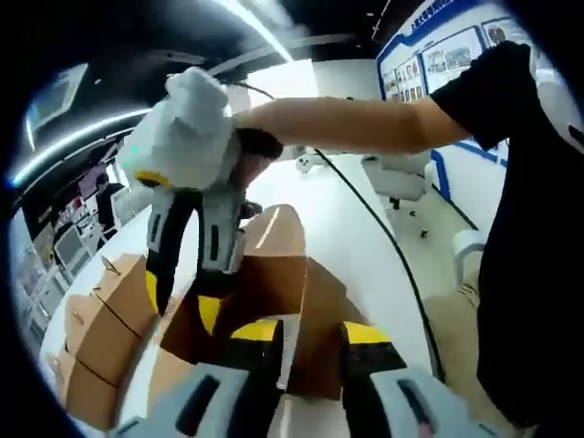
<question>the depth at the surface at [431, 242] in feet? A rough figure will do. Spell it out.</question>
<answer>four feet</answer>
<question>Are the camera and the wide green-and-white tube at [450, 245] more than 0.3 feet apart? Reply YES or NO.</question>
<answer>not in frame</answer>
<question>If I drew a straight line from the open brown paper box at [273, 275] to the surface at [466, 191], how long would it be in feet? A rough figure will do. Spell it out.</question>
<answer>six feet</answer>
